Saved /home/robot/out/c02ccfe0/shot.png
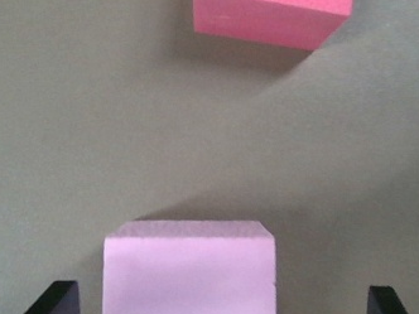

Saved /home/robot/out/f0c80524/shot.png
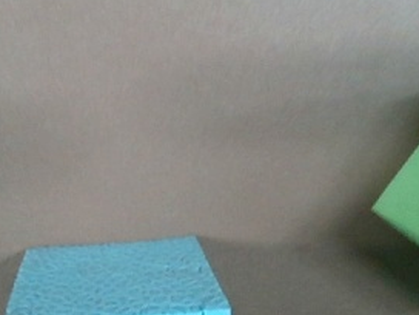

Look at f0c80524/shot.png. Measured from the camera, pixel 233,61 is 19.8 cm away.
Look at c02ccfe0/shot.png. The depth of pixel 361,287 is 23.2 cm.
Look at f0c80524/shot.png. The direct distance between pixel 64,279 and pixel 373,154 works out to 11.4 cm.
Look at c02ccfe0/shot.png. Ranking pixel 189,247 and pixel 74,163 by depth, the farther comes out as pixel 74,163.
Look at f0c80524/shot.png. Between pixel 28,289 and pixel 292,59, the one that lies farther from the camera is pixel 292,59.
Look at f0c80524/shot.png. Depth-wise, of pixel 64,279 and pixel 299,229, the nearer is pixel 64,279.
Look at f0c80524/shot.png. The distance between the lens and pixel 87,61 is 19.0 cm.
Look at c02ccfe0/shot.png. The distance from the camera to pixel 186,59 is 23.5 cm.
